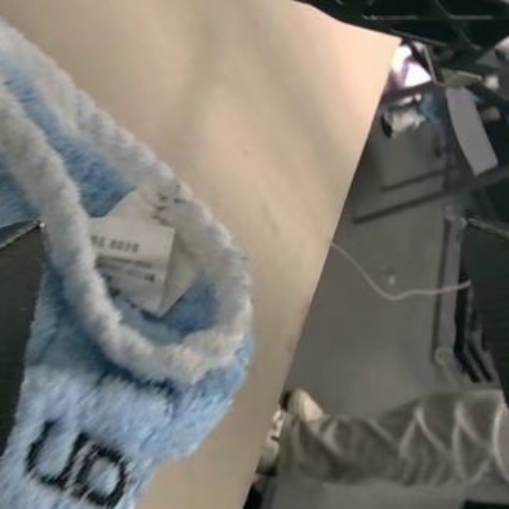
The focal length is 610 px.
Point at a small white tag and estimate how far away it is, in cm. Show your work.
Position in the image: (131, 246)
Edges: (122, 296), (134, 220)
Size in the image = sqrt((134 - 122)^2 + (296 - 220)^2) = 77 px
Actual size ≈ 1.6 cm
Depth = focal length * actual size / size in the image = 610 * 1.6 / 77 = 12.7 cm
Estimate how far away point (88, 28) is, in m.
0.179
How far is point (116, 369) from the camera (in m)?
0.104
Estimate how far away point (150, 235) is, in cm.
12.5
